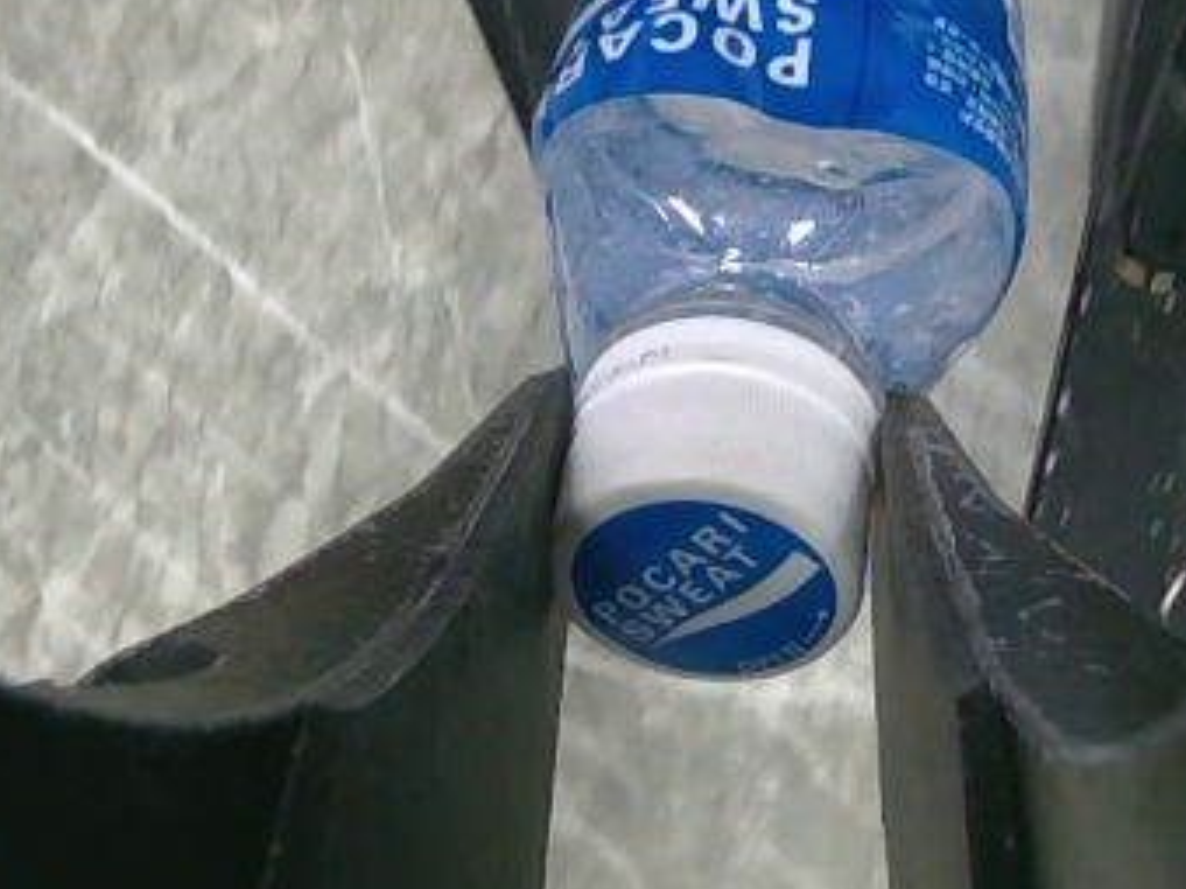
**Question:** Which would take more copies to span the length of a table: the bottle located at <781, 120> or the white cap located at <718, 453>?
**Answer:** The white cap

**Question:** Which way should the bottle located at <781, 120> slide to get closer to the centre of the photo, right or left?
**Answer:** Left

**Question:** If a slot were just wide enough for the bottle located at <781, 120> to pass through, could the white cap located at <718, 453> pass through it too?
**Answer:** Yes

